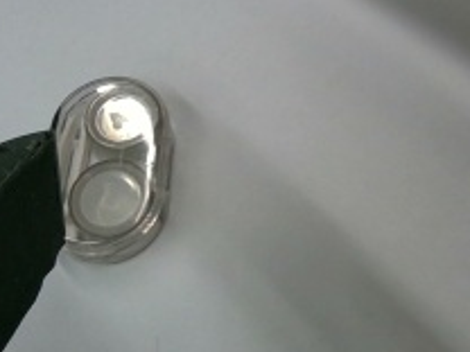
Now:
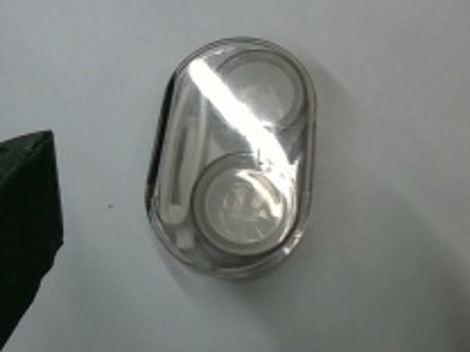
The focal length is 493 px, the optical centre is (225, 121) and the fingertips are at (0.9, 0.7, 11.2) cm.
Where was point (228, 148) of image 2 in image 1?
[99, 158]
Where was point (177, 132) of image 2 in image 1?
[64, 149]
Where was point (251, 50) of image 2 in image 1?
[120, 85]
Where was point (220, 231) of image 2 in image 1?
[91, 219]
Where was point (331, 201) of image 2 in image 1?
[189, 196]
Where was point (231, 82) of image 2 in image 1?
[102, 109]
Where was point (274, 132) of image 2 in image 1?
[134, 144]
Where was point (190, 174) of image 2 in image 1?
[71, 179]
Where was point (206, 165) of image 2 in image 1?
[82, 172]
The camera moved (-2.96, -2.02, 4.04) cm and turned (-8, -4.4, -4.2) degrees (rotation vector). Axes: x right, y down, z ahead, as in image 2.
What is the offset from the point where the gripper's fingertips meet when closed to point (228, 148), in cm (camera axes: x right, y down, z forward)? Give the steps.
In image 1: (99, 158)
Lens distortion: small
Corrected for the turn = (99, 158) rotated by (8, 4.4, 4.2) degrees = (139, 81)
Parallax in x = 139 - 228 = -89 px
Pixels from centre = 139 - 225 = -86 px
Depth = (focal length * move right - pixels from centre * move ahead) / parallax = (493 * (-2.96) - (-86) * 4.04) / (-89) = (-1459.28 - (-347.44)) / (-89) = -1111.84 / (-89) = 12.5 cm
Right of the camera = (x - centre x) * depth / focal length = (228 - 225) * 12.5 / 493 = 0.1 cm
Down from the camera = (y - centre y) * depth / focal length = (148 - 121) * 12.5 / 493 = 0.7 cm
Offset = (right, down, depth) - fingertips = (0.1, 0.7, 12.5) - (0.9, 0.7, 11.2) = (-0.8, 0.0, 1.3) cm
Between the fingers? maybe
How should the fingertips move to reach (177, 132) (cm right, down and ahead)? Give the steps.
In image 1: (64, 149)
Lens distortion: small
Corrected for the turn = (64, 149) rotated by (8, 4.4, 4.2) degrees = (105, 70)
Parallax in x = 105 - 177 = -72 px
Pixels from centre = 105 - 225 = -120 px
Depth = (focal length * move right - pixels from centre * move ahead) / parallax = (493 * (-2.96) - (-120) * 4.04) / (-72) = (-1459.28 - (-484.8)) / (-72) = -974.48 / (-72) = 13.5 cm
Right of the camera = (x - centre x) * depth / focal length = (177 - 225) * 13.5 / 493 = -1.3 cm
Down from the camera = (y - centre y) * depth / focal length = (132 - 121) * 13.5 / 493 = 0.3 cm
Offset = (right, down, depth) - fingertips = (-1.3, 0.3, 13.5) - (0.9, 0.7, 11.2) = (-2.2, -0.4, 2.3) cm
Between the fingers? no
